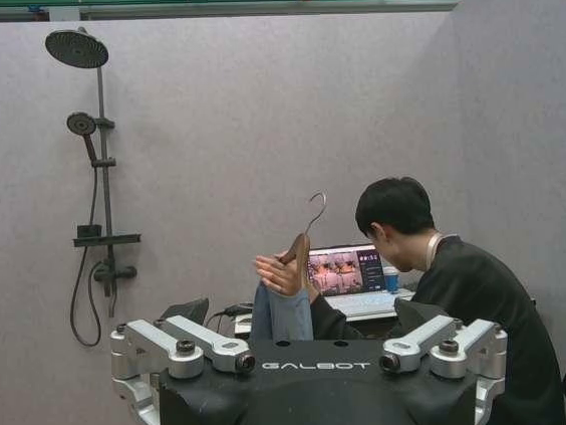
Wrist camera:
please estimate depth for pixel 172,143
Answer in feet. Roughly 6.2 feet
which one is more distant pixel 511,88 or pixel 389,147 Pixel 389,147
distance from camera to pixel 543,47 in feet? Roughly 4.8 feet
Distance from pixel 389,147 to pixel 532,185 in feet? Roughly 2.2 feet
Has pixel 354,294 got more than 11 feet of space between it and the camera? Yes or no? No
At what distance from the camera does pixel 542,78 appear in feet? Roughly 4.9 feet
